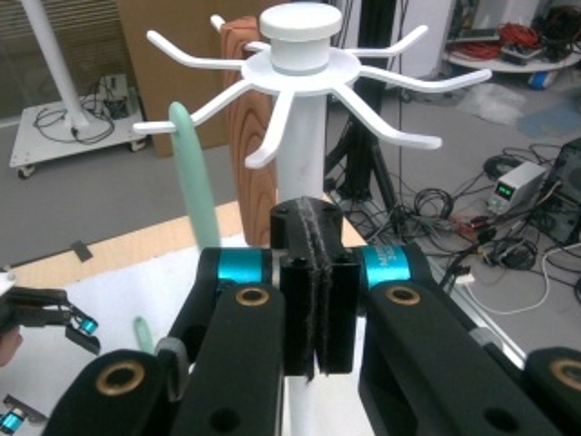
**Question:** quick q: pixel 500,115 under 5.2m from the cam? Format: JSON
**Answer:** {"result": true}

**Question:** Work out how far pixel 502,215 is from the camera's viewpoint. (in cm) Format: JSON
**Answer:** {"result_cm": 154.9}

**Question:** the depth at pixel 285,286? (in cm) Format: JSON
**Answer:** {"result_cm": 8.1}

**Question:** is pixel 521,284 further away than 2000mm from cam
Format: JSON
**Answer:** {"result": false}

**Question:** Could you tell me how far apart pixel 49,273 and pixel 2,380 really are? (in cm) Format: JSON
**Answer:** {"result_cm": 19.0}

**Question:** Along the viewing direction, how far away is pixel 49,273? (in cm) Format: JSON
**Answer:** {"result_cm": 62.1}

